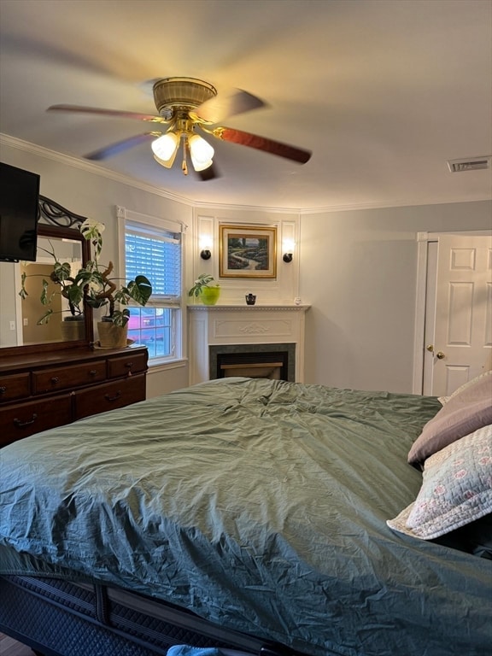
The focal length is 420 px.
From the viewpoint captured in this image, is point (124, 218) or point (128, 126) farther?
point (124, 218)

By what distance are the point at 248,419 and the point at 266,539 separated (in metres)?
1.00

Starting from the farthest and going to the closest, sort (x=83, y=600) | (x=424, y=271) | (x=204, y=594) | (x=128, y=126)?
(x=424, y=271)
(x=128, y=126)
(x=83, y=600)
(x=204, y=594)

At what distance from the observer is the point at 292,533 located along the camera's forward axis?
1.08 meters

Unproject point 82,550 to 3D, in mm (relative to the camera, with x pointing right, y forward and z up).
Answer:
(-492, 1277, -669)

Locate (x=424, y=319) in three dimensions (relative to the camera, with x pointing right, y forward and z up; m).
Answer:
(1.98, 4.71, 0.09)

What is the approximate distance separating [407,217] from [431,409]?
308cm

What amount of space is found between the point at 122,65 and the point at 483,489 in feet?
7.22

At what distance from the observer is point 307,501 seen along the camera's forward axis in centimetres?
121

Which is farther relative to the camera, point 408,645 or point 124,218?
point 124,218

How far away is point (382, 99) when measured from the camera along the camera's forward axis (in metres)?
2.30

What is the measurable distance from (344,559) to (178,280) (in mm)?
4051

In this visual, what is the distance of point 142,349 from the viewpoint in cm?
358

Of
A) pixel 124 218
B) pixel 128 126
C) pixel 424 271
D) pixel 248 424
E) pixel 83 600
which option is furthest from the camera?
pixel 424 271

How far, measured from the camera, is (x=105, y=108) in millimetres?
2471

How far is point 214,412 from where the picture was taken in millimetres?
2141

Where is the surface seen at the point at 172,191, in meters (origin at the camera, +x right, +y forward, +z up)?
(-0.76, 4.45, 1.43)

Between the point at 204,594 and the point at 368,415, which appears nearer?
the point at 204,594

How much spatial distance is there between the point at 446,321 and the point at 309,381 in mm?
1724

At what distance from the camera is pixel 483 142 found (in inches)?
114

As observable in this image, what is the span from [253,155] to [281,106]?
0.80m

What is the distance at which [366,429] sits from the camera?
1.91 metres

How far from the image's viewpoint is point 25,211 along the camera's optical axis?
9.29ft
